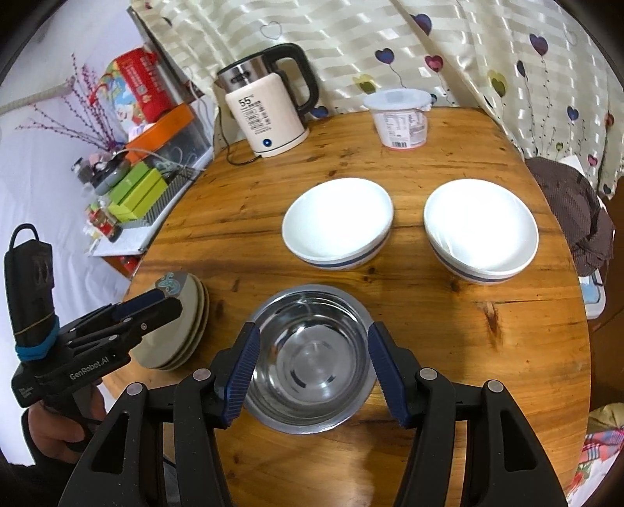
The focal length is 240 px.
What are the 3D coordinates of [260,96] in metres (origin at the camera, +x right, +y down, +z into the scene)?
(-0.102, -0.337, 0.387)

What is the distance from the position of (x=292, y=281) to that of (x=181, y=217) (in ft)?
1.238

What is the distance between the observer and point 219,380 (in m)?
0.074

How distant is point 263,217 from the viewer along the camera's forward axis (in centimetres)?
37.1

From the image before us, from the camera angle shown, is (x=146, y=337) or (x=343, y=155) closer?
(x=146, y=337)

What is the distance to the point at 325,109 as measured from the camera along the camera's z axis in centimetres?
53.2

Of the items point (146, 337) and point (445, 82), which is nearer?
point (146, 337)

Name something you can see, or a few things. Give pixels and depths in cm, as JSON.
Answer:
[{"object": "steel bowl", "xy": [310, 359], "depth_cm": 21.3}, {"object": "table", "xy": [507, 351], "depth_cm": 14.9}]

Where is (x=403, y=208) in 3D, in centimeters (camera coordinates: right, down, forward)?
(11.7, -7.1, 28.3)

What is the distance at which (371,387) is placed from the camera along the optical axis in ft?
0.489

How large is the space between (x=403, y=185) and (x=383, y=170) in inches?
1.97

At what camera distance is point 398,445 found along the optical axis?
14.3 cm

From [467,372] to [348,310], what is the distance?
0.395 ft

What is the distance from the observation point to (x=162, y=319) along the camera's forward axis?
16.1 centimetres

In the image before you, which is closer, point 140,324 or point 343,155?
point 140,324

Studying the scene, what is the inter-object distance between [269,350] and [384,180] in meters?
0.276

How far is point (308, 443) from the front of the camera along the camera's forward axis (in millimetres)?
168

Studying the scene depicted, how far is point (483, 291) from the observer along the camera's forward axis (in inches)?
7.44
